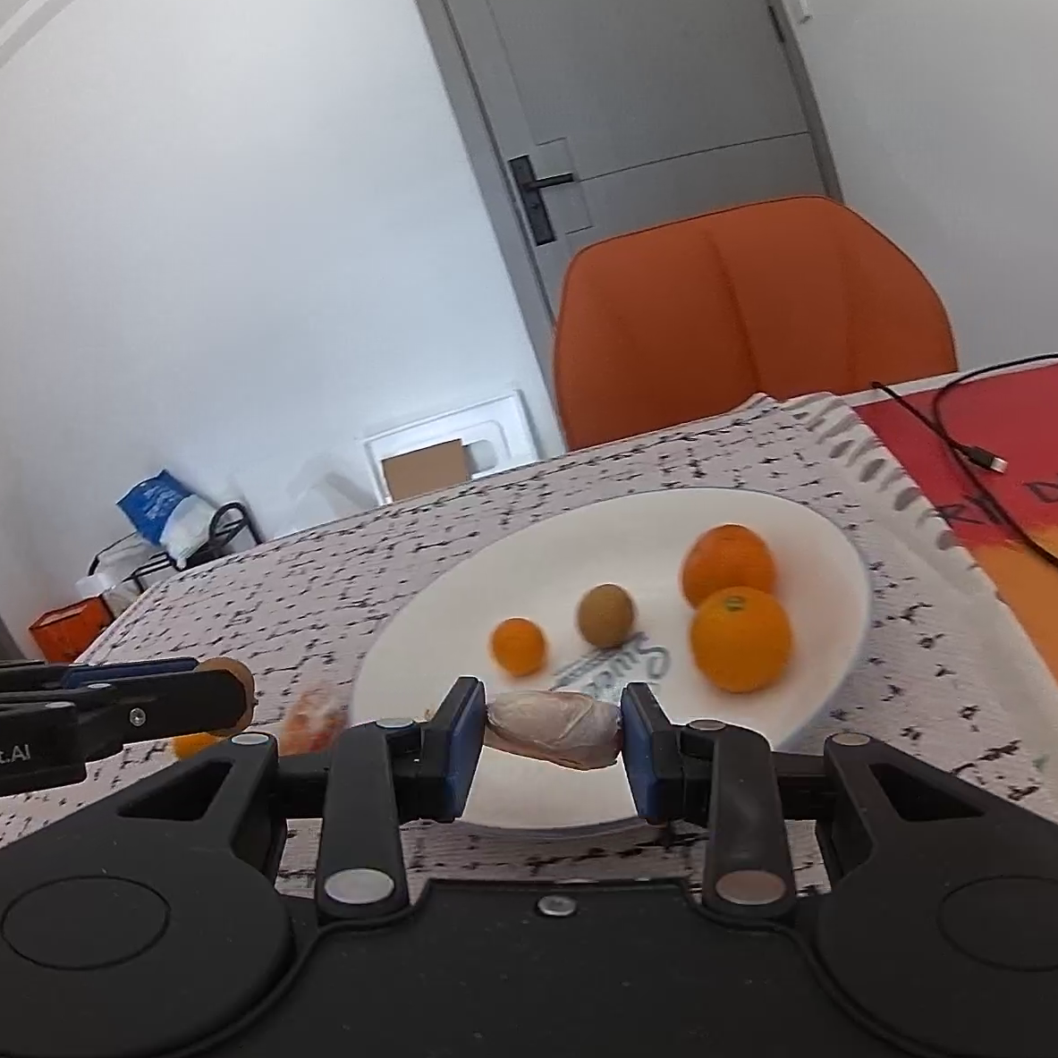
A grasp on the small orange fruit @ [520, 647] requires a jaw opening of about 24 millimeters.
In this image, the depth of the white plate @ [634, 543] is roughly 321 millimeters.
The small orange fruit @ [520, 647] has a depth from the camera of 275 millimeters.
